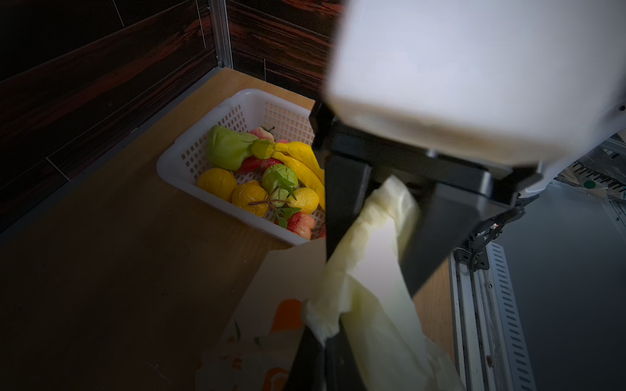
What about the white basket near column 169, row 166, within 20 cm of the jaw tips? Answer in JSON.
{"estimate": false}

